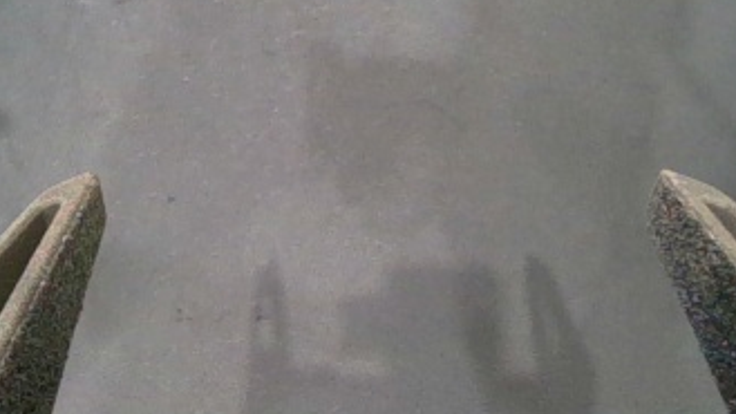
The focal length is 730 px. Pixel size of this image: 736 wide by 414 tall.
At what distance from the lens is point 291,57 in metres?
0.288

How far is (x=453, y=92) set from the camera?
283 mm

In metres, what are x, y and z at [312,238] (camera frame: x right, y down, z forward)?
(-0.022, 0.012, 0.283)

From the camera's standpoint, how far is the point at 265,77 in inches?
11.33

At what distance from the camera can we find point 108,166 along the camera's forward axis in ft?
0.948

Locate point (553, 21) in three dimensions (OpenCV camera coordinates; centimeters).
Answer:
(6.9, -7.0, 28.3)

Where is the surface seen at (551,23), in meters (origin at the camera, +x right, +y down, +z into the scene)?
(0.068, -0.069, 0.283)

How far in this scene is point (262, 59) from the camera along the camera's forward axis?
0.288 metres

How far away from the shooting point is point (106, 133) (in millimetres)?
290

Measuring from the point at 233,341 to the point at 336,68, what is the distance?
11.5 cm

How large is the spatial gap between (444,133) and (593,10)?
0.236 ft

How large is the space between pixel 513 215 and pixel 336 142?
0.240 feet

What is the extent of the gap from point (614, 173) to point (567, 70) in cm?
4.2

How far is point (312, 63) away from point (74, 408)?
0.169 metres

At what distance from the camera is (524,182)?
0.280 m

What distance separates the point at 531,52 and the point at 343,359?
137 mm

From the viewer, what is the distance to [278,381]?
28.1cm

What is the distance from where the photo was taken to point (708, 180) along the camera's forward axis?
0.276m
